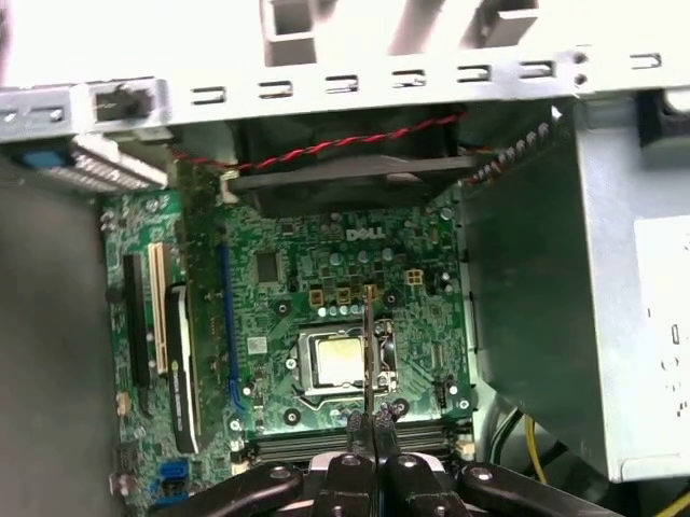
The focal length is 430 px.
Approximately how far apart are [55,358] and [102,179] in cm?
10.8

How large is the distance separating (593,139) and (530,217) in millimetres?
50

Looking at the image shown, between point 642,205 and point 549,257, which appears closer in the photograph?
point 642,205

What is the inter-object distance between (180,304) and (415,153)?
14.6 cm

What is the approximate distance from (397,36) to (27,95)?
0.808 ft

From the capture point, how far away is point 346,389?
0.955ft

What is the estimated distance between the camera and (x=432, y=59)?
14.1 cm

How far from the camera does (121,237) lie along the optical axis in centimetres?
29.5

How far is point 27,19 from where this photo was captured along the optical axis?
12.08 inches

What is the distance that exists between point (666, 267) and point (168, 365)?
9.02 inches

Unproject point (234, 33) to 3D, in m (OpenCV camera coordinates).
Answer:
(-0.080, -0.169, 0.310)

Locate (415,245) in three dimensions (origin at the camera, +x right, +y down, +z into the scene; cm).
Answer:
(5.0, -1.3, 29.7)

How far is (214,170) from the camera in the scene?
271mm

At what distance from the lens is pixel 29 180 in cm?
23.0

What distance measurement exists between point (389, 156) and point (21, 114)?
0.124 m

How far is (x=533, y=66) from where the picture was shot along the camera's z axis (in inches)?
5.59

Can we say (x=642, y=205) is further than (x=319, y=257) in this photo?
No

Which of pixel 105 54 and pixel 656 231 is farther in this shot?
pixel 105 54

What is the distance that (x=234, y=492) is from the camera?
93 mm

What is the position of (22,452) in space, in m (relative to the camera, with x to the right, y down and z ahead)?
(-0.162, 0.095, 0.213)

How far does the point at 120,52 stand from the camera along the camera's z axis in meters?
0.308

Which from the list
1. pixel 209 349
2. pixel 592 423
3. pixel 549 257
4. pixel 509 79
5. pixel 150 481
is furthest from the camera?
pixel 150 481

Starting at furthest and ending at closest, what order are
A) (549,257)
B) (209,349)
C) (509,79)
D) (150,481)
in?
(150,481)
(209,349)
(549,257)
(509,79)
